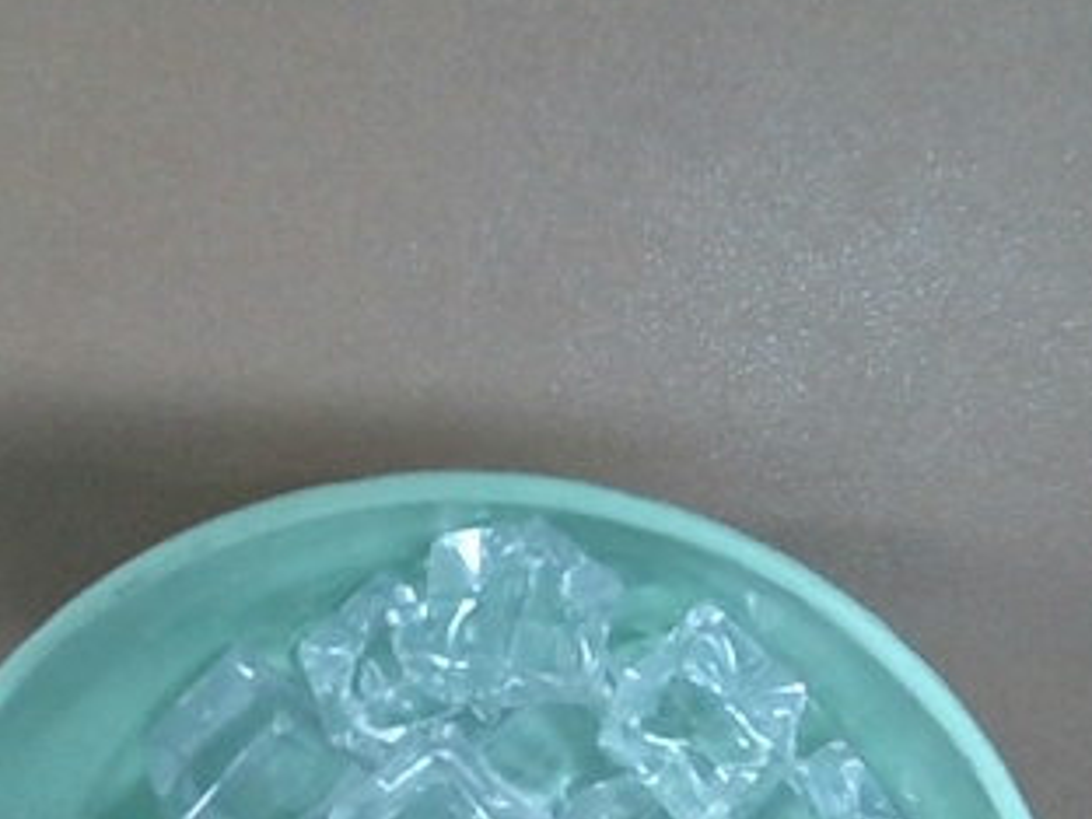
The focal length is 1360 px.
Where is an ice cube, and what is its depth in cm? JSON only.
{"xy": [505, 631], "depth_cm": 16.5}
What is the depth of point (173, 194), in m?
0.19
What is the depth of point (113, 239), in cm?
18.8
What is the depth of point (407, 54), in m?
0.18
